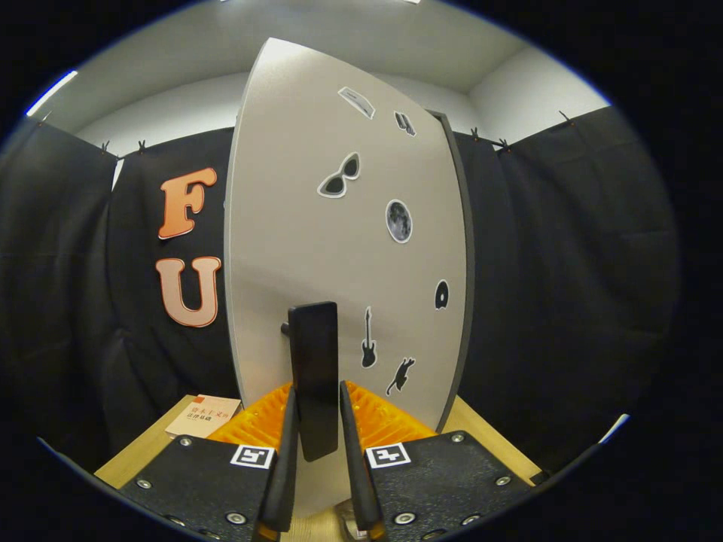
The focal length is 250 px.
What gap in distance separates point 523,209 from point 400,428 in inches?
44.96

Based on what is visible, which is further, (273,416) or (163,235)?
(163,235)

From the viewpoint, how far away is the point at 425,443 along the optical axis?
2.59 inches

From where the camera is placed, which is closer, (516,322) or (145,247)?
(145,247)

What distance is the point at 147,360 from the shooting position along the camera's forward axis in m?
0.639

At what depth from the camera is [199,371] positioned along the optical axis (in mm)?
689

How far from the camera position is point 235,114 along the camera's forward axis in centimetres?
69.9

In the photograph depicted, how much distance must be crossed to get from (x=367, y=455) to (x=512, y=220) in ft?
3.801

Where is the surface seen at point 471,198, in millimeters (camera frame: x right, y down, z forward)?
(472, -348, 930)

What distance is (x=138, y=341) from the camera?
0.634m

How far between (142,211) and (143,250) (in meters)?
0.181

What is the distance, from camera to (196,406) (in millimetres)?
488

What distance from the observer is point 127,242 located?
63.5 centimetres

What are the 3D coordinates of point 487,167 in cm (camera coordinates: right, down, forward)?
(60.0, -53.9, 93.4)

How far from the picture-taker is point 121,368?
0.548 meters

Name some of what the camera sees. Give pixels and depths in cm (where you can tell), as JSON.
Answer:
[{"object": "shoe cabinet door", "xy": [313, 241]}, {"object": "small booklet", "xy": [203, 416], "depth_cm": 44.9}, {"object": "wooden worktop", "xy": [147, 452]}]

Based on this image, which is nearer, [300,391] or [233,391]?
[300,391]

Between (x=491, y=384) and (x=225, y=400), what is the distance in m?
1.117
